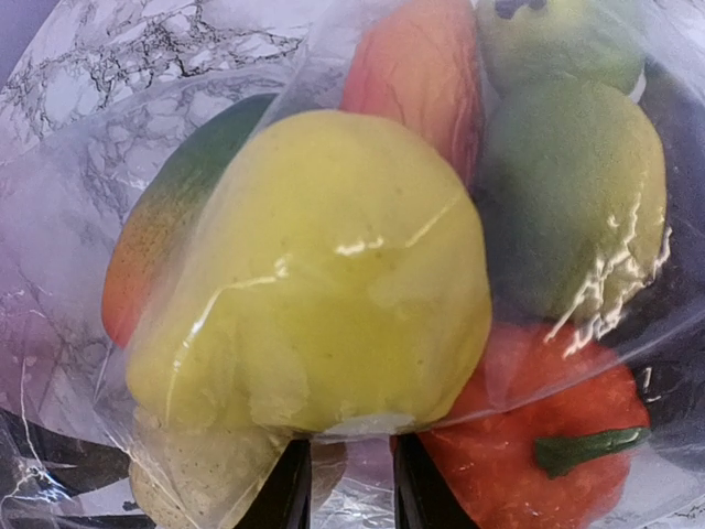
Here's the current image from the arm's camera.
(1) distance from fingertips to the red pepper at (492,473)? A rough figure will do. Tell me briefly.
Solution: The red pepper at (492,473) sits 4 cm from the gripper's fingertips.
